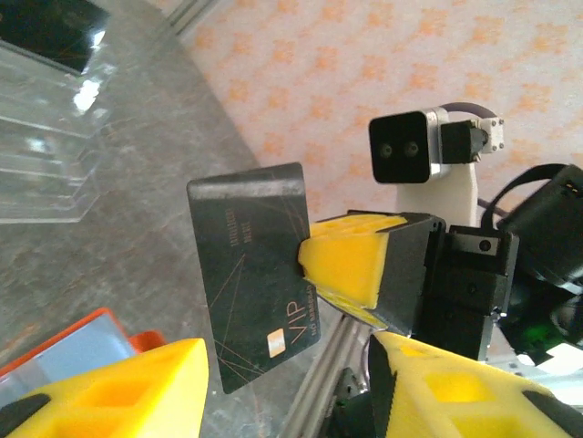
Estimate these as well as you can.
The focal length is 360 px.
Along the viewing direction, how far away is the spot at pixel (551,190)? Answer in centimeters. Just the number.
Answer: 22.2
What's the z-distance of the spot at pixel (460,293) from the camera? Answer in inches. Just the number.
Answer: 7.0
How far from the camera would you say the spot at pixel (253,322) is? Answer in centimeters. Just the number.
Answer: 14.5
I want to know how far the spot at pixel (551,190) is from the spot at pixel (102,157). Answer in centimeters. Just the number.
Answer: 37.4
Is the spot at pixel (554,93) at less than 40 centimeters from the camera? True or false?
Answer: False
